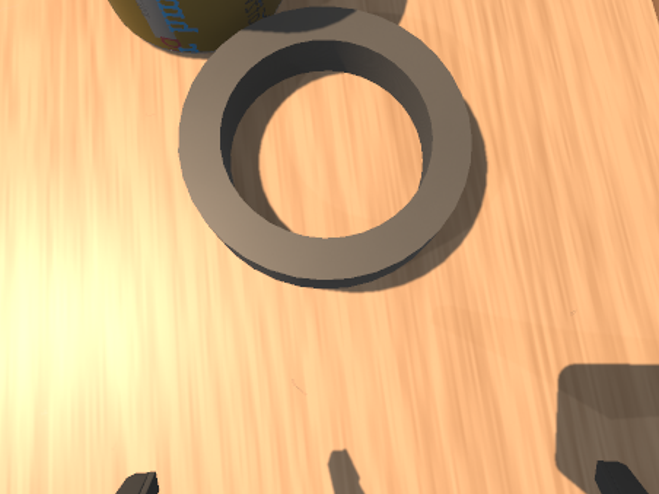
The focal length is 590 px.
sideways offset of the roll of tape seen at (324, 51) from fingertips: 1.8 cm to the left
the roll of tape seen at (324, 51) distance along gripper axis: 14.0 cm
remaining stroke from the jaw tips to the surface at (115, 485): 5.8 cm
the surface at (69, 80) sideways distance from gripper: 12.0 cm to the left
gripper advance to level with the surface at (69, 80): 14.3 cm
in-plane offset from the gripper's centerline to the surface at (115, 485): 8.6 cm to the left and 6.2 cm down
